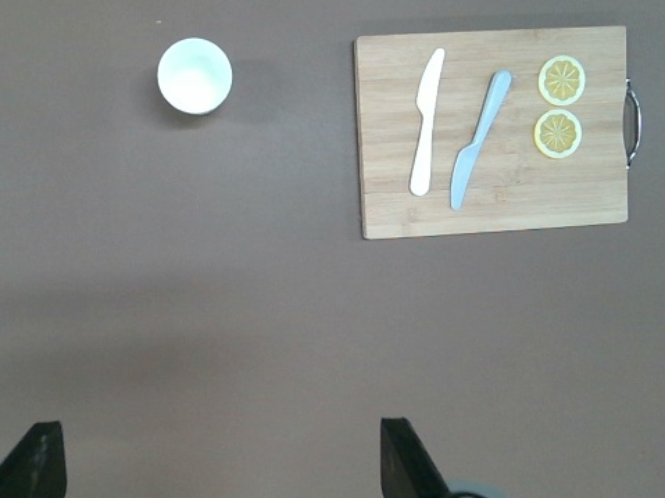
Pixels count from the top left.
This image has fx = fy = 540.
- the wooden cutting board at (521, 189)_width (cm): 32
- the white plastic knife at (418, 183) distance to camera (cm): 64
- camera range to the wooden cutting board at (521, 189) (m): 0.65
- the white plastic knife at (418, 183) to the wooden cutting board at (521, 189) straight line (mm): 128
